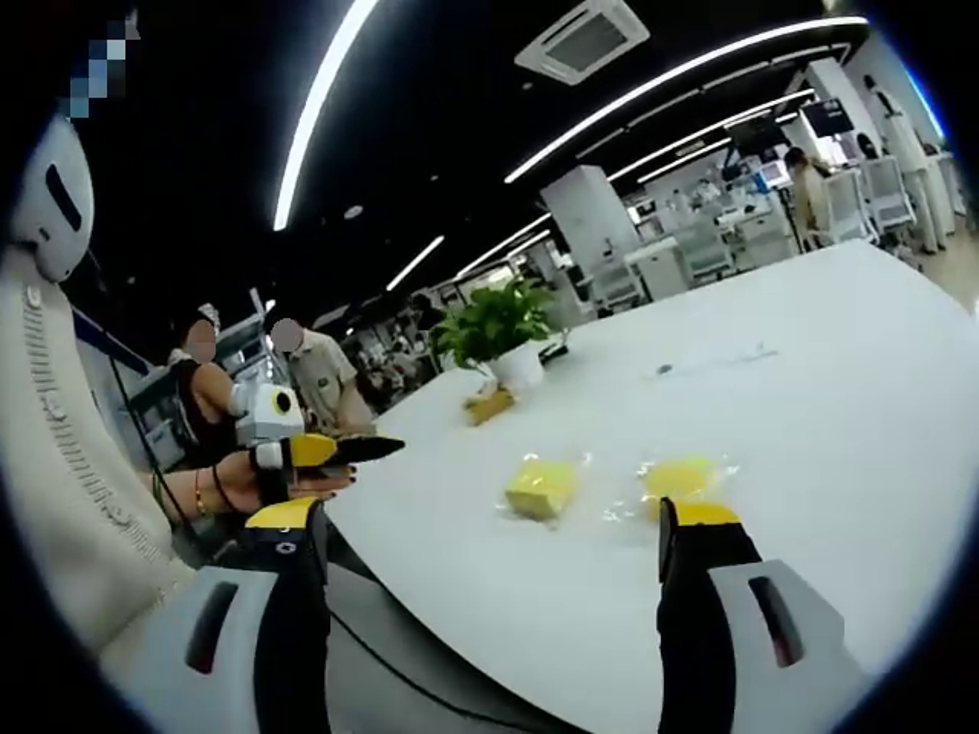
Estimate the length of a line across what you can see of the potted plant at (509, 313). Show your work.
Actual size ≈ 26.9 cm
Endpoints: (485, 365), (524, 282)
Size in the image = √((524 − 485)² + (365 − 282)²) = 92 px
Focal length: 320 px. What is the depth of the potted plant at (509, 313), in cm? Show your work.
Distance from the camera = focal length × actual size ÷ size in the image = 320 × 26.9 ÷ 92 = 93.6 cm
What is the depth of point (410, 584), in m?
0.367
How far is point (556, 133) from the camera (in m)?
3.318
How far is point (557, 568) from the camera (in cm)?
29.7
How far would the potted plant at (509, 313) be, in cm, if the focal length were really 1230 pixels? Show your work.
Distance from the camera = focal length × actual size ÷ size in the image = 1230 × 26.9 ÷ 92 = 359.6 cm
